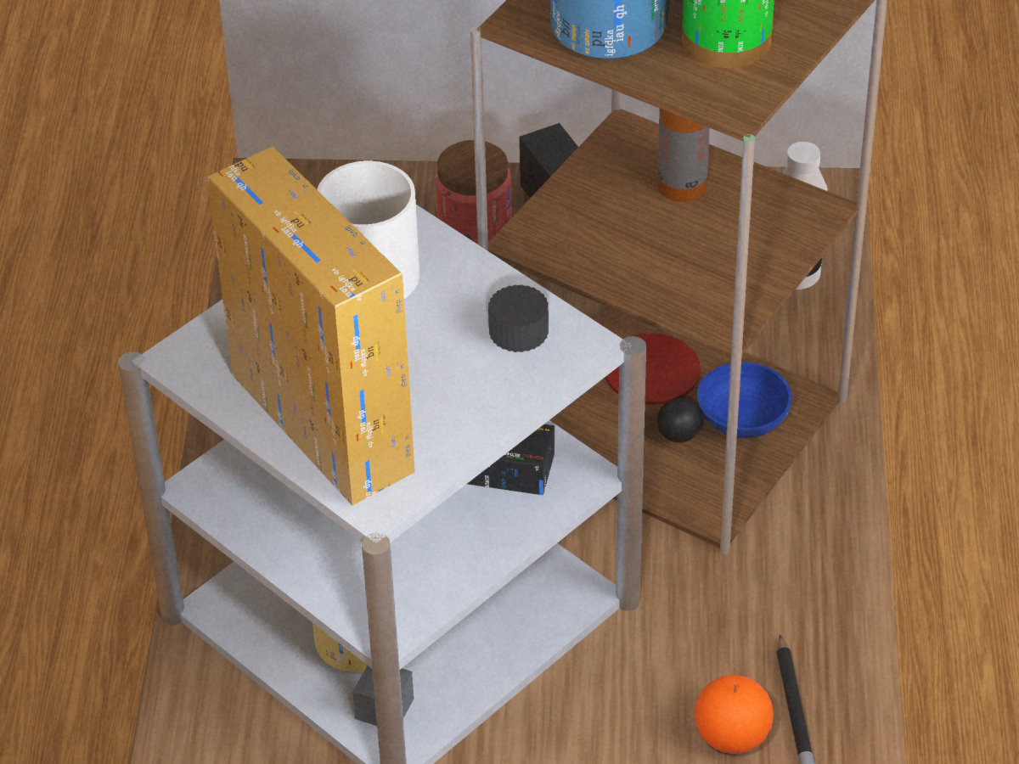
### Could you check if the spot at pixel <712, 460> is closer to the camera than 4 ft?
No.

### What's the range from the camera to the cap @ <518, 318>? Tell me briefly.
I'd say 7.0 ft.

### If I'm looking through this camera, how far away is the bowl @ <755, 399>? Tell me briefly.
8.2 ft.

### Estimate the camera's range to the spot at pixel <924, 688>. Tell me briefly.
It's 10.6 ft away.

